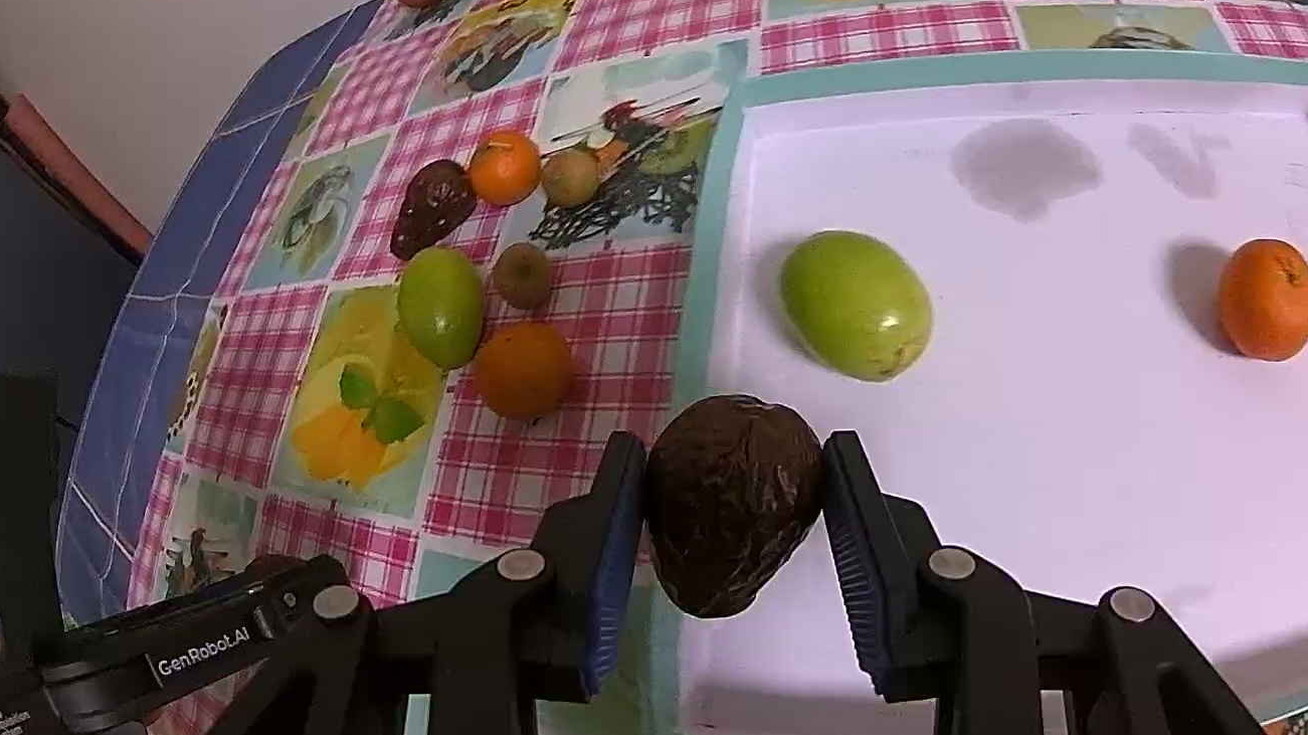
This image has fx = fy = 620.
The width of the green mango located at (857,305) is 5 centimetres.
Of the dark avocado located at (733,521) and the white tray located at (1083,455), the one with the larger depth is the white tray.
The range from the camera to the table located at (862,33) is 27 centimetres.
The green mango located at (857,305) sits 17 centimetres from the camera.
